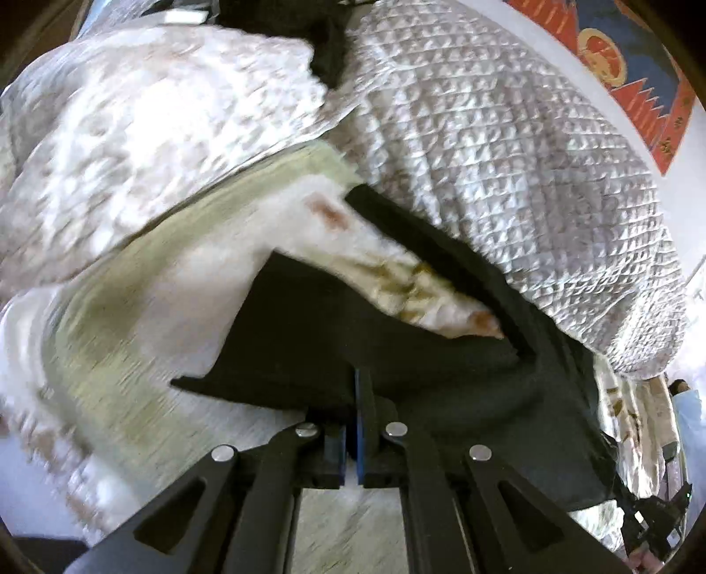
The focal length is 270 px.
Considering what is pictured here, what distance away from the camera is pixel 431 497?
50 millimetres

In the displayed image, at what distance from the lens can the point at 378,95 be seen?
35.4 cm

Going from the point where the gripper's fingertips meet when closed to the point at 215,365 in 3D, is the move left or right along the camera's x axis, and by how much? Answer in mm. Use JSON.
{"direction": "left", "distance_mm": 74}

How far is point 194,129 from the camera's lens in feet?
0.526

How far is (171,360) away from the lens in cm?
12.7

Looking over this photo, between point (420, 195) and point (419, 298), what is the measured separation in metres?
0.241

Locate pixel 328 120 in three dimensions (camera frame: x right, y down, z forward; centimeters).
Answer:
(-3.3, -30.1, 37.3)

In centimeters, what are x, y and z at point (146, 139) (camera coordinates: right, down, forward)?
(-14.4, -11.6, 12.6)

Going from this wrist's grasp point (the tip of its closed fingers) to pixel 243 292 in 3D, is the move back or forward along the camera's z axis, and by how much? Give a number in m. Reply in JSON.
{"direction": "forward", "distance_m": 0.047}

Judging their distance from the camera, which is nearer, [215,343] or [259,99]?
[215,343]

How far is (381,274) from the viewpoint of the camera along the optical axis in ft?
0.925

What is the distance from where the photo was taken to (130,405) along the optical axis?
10.0cm

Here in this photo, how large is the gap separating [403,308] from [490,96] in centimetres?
43.6

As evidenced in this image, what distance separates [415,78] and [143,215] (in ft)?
1.506

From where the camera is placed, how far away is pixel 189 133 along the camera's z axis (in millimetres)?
159

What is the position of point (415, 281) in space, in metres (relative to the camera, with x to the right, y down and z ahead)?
(0.077, -0.025, 0.308)

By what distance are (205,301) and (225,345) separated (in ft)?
0.112

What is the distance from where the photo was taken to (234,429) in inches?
4.86

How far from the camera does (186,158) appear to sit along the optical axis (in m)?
0.169

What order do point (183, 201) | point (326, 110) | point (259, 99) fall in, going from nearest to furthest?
point (183, 201), point (259, 99), point (326, 110)

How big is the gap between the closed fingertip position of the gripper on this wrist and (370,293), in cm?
13.3

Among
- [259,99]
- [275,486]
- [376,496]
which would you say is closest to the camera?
[275,486]

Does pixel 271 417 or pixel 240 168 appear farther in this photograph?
pixel 240 168

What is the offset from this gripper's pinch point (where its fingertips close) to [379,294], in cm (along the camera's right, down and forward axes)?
(3.0, -4.3, 13.2)

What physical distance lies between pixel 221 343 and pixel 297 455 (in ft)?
0.329

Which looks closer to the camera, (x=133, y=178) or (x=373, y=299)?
(x=133, y=178)

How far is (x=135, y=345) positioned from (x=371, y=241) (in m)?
0.261
